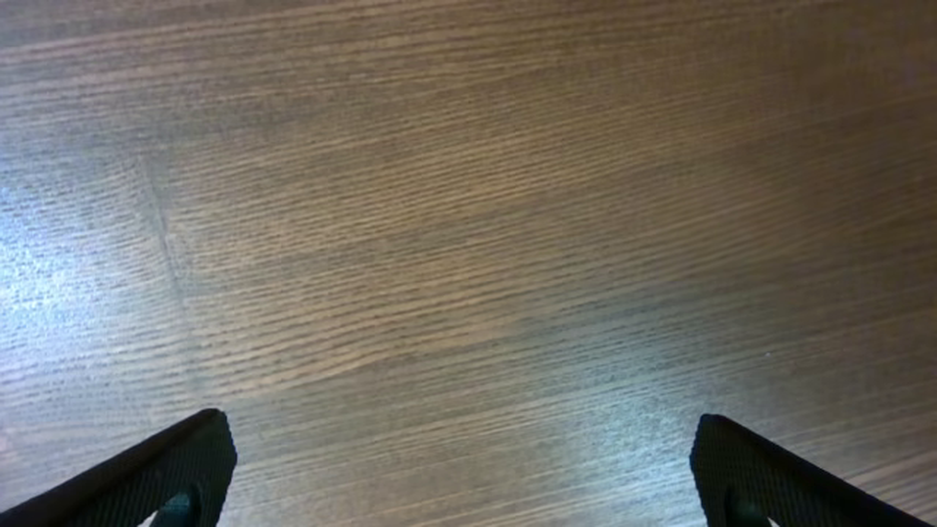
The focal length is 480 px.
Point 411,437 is 0.00 m above the table.
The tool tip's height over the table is 0.11 m.
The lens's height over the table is 0.20 m.
